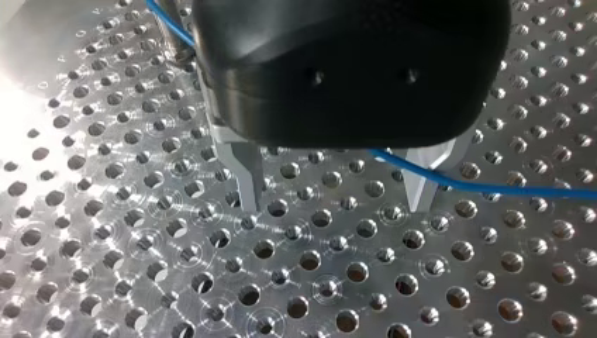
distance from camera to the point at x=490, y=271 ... 6.9 inches
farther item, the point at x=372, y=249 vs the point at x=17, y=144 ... The point at x=17, y=144
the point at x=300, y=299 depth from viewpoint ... 6.8 inches
